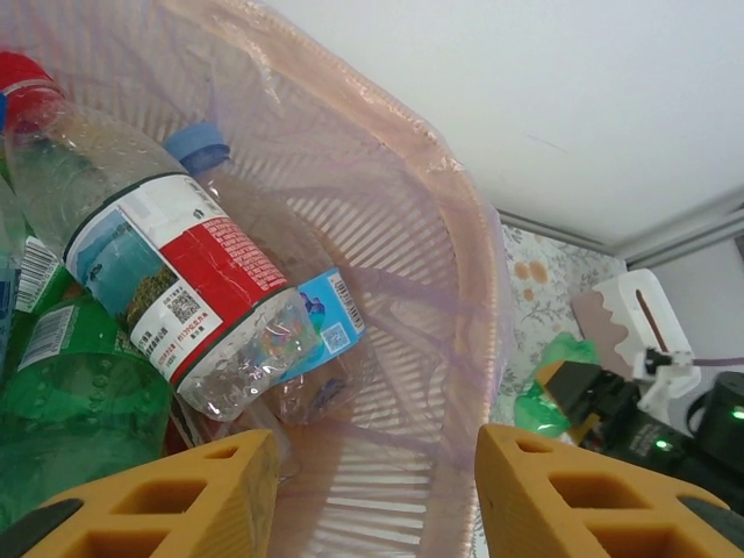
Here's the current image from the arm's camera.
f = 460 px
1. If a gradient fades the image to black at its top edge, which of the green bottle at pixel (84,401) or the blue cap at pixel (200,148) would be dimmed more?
The blue cap.
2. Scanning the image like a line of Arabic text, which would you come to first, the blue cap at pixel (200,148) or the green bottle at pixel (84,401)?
The blue cap.
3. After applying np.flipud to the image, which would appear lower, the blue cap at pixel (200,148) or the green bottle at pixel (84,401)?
The blue cap.
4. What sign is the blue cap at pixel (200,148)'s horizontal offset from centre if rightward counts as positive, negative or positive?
Negative.
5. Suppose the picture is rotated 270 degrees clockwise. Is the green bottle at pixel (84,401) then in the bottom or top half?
Bottom.
